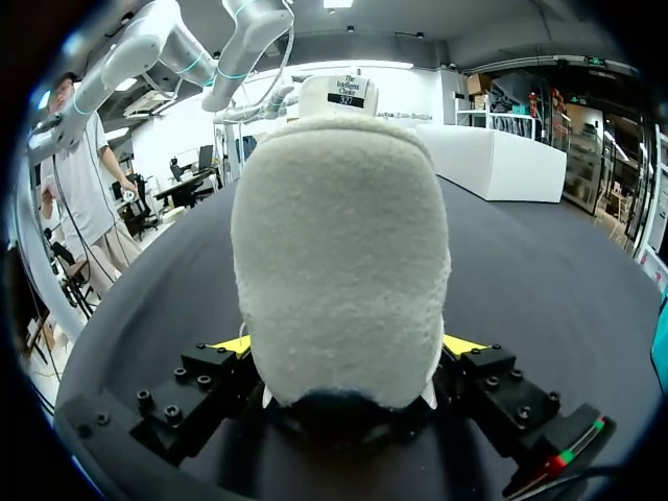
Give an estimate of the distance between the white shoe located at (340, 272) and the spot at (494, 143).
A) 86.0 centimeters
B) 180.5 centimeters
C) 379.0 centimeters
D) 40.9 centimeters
D)
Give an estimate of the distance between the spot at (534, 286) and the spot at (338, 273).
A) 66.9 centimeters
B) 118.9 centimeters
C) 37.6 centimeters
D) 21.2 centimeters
D)
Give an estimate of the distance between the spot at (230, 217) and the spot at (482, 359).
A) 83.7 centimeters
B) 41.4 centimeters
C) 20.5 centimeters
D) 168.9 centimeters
B)
